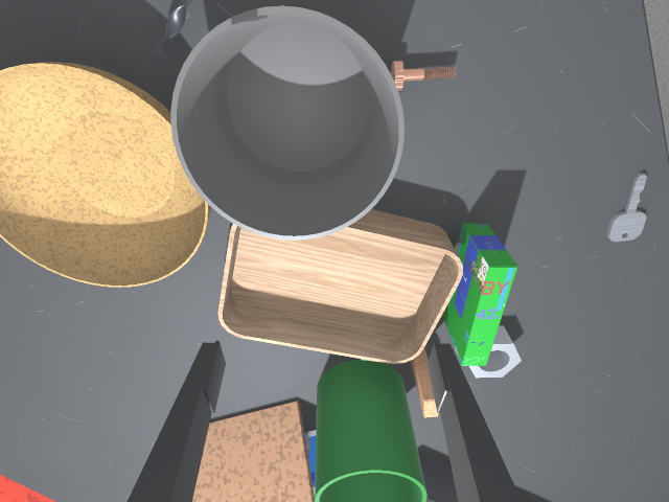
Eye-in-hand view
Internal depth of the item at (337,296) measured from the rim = 3.0 cm
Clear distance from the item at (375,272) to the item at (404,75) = 7.5 cm
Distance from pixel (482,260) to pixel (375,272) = 7.9 cm
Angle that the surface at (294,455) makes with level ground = 57°
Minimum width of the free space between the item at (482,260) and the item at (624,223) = 8.6 cm
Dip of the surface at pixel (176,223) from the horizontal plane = 35°
